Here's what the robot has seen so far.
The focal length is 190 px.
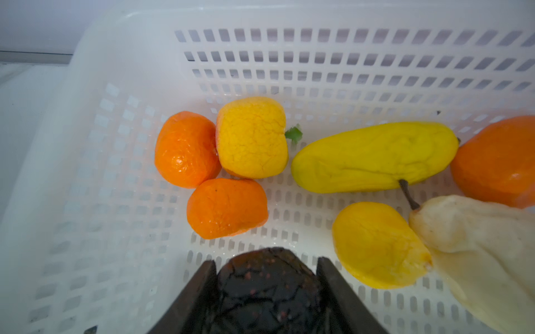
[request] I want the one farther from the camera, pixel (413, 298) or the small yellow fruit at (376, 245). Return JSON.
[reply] {"answer": "pixel (413, 298)"}
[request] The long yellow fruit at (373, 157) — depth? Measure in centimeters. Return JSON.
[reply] {"answer_cm": 12.8}
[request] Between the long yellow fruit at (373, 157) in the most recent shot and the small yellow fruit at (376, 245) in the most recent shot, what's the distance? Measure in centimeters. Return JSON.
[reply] {"answer_cm": 5.3}
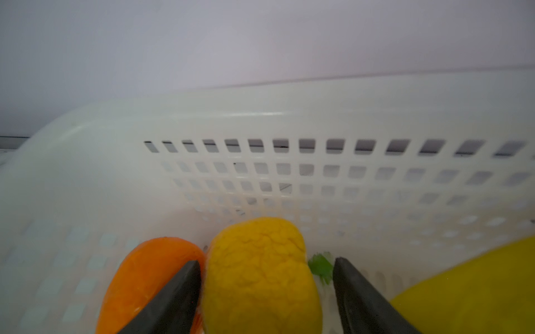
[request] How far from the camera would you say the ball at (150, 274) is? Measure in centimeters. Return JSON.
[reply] {"answer_cm": 9.2}
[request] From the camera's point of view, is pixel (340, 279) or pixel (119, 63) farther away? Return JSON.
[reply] {"answer": "pixel (119, 63)"}
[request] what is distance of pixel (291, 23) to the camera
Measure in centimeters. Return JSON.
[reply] {"answer_cm": 10.7}
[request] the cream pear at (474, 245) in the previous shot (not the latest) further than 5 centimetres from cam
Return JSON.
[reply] {"answer": true}
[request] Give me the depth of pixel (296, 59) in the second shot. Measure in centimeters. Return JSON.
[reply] {"answer_cm": 12.4}
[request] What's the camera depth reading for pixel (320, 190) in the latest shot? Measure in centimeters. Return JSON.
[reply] {"answer_cm": 9.5}
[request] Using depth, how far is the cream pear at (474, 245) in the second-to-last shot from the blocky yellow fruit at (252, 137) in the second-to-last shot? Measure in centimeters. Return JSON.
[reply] {"answer_cm": 14.0}
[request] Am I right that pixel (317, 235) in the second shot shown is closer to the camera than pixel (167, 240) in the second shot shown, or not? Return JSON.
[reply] {"answer": false}
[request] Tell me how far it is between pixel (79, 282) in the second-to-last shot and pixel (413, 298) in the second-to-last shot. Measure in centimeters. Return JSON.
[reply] {"answer_cm": 23.4}
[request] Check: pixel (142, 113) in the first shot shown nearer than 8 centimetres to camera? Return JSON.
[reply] {"answer": false}
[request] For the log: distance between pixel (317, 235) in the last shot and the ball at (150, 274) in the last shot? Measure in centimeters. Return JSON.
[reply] {"answer_cm": 9.8}
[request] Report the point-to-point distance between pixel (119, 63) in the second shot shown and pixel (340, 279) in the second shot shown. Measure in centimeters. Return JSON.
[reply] {"answer_cm": 21.0}
